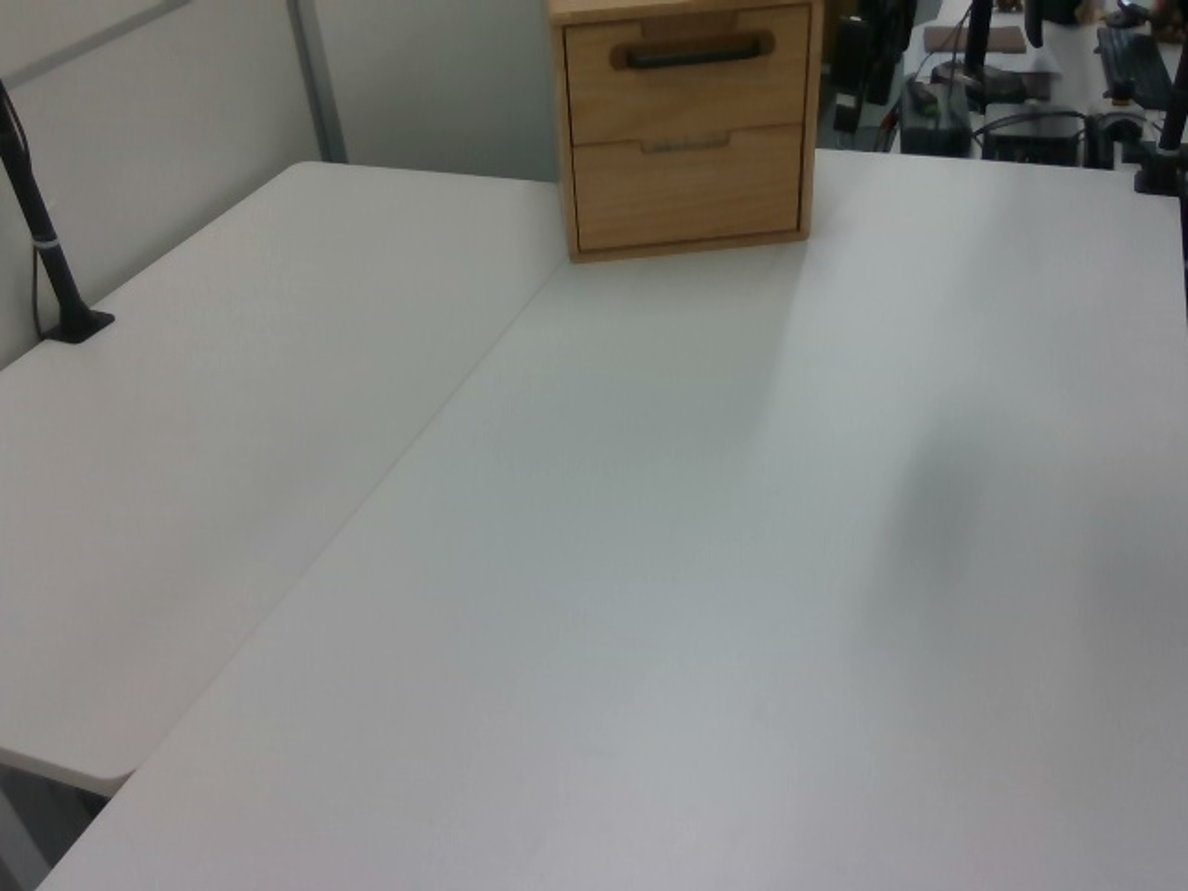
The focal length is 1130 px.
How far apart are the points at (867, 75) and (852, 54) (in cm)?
3.5
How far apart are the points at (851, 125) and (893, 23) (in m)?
0.09
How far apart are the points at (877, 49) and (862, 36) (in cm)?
4.1
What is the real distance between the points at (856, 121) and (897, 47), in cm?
8.8
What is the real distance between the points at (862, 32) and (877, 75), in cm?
13.0
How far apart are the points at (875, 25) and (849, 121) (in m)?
0.08
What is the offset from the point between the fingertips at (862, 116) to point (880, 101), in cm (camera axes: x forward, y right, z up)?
2.4, 2.4, 2.1
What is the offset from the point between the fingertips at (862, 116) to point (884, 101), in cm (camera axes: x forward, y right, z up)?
2.2, 2.7, 2.1
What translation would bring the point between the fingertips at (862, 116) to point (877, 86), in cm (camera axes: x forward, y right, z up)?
1.9, 1.9, 3.4
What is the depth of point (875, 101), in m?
1.09
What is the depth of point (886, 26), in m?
0.98
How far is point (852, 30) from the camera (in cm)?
95.4
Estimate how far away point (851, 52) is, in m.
0.96
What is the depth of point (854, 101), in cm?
100.1
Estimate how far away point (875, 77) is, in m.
1.07
